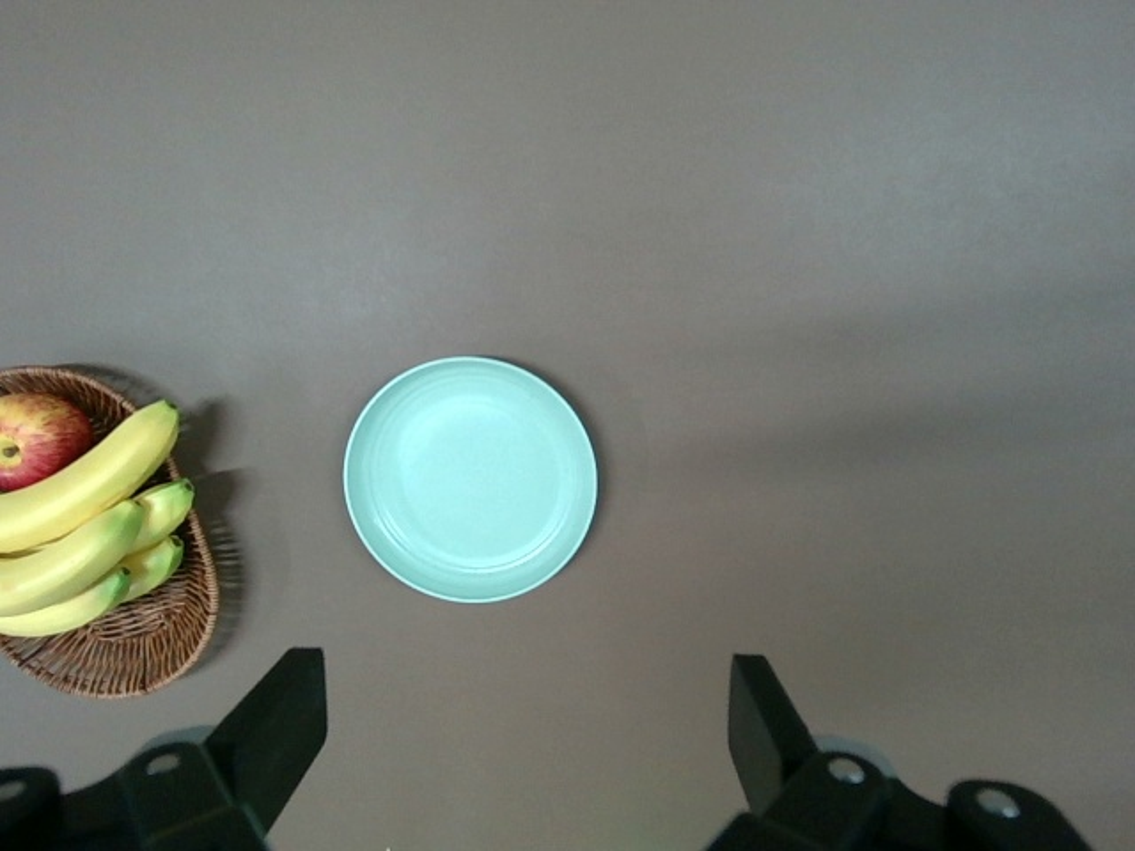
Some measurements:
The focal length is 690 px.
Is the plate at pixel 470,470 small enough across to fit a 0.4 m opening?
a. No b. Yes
b.
